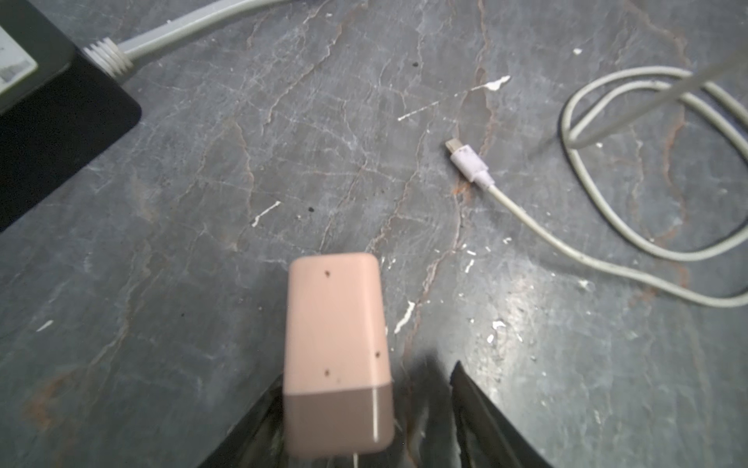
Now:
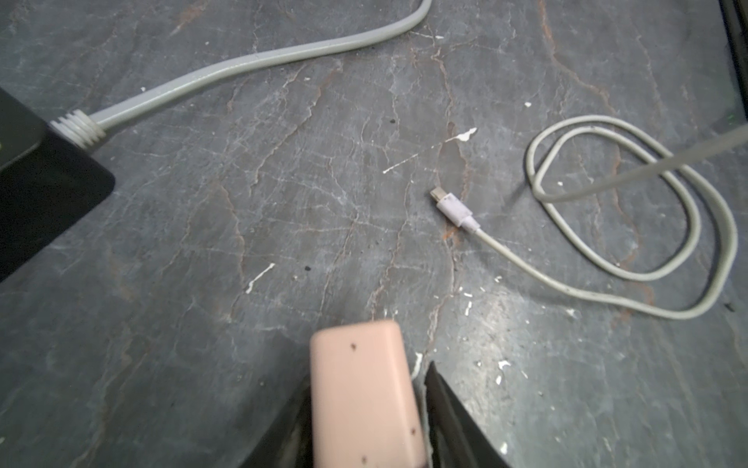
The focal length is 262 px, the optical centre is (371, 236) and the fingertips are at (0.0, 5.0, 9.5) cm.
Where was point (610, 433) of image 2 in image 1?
[603, 407]
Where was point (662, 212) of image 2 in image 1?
[723, 187]
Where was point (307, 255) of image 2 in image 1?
[311, 196]
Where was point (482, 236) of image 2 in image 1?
[496, 194]
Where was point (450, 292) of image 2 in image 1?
[452, 248]
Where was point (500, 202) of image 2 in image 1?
[524, 160]
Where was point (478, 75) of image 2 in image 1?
[523, 15]
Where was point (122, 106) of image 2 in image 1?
[147, 37]
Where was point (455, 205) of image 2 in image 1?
[470, 158]
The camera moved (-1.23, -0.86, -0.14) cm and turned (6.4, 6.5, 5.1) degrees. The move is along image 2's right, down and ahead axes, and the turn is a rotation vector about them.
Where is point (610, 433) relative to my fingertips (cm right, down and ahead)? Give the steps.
Same point in image 1: (603, 407)
Lens distortion: small
Corrected for the turn = (603, 407) rotated by (-6.4, -6.5, -5.1) degrees = (584, 413)
Shift in x = 584 − 610 = -26 px
Pixels from centre = 584 − 371 = 213 px
Depth = (focal length × move right − pixels from centre × move ahead) / shift = (262 × (-1.23) − 213 × (-0.14)) / (-26) = (-322.26 − (-29.82)) / (-26) = -292.44 / (-26) = 11.2 cm
Right of the camera ≈ 10.2 cm
Down from the camera ≈ 7.9 cm
Offset = (right, down, depth) − fingertips = (10.2, 7.9, 11.2) − (0.0, 5.0, 9.5) = (10.2, 2.9, 1.7) cm
Would closing now pinch that exact spot? no
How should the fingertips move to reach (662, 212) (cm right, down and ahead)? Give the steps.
Same point in image 1: (723, 187)
Lens distortion: small
Corrected for the turn = (723, 187) rotated by (-6.4, -6.5, -5.1) degrees = (642, 196)
Shift in x = 642 − 662 = -20 px
Pixels from centre = 642 − 371 = 271 px
Depth = (focal length × move right − pixels from centre × move ahead) / shift = (262 × (-1.23) − 271 × (-0.14)) / (-20) = (-322.26 − (-37.94)) / (-20) = -284.32 / (-20) = 14.2 cm
Right of the camera = (x − centre x) × depth / focal length = (662 − 371) × 14.2 / 262 = 15.8 cm
Down from the camera = (y − centre y) × depth / focal length = (212 − 236) × 14.2 / 262 = -1.3 cm
Offset = (right, down, depth) − fingertips = (15.8, -1.3, 14.2) − (0.0, 5.0, 9.5) = (15.8, -6.3, 4.7) cm
Would closing now pinch that exact spot? no
